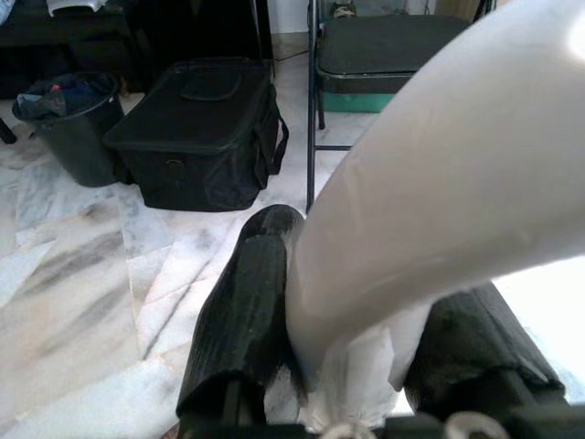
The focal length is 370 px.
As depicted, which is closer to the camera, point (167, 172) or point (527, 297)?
point (527, 297)

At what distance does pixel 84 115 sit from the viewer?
37.31 inches

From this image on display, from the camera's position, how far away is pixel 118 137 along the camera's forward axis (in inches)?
34.90

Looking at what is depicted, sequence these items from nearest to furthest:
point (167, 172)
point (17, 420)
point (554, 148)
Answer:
1. point (554, 148)
2. point (17, 420)
3. point (167, 172)

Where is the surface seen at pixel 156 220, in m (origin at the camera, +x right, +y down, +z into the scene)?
(-0.372, 0.013, 1.004)

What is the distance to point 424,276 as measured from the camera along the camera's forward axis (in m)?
0.065

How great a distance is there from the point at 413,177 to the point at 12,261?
117.7 cm

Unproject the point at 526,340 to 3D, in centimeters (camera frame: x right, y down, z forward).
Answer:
(4.7, 2.5, 7.3)

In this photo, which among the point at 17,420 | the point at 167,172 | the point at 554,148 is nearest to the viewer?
the point at 554,148

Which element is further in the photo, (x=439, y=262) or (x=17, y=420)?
(x=17, y=420)

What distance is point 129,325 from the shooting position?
2.677 ft

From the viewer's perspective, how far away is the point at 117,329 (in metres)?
0.811

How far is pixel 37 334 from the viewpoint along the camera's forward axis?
32.40 inches

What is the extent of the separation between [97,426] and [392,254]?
2.731 ft

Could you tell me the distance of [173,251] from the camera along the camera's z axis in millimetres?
931

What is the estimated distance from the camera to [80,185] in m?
1.127

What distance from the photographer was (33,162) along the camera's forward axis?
4.039 ft

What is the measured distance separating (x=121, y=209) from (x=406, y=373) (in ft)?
3.601

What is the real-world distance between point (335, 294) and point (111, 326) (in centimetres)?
88.4

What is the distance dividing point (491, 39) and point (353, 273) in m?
0.048

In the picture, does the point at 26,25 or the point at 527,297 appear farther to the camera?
the point at 26,25

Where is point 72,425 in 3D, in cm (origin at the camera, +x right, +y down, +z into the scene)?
(-41.9, 40.0, 69.5)

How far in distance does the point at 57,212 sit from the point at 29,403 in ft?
1.748
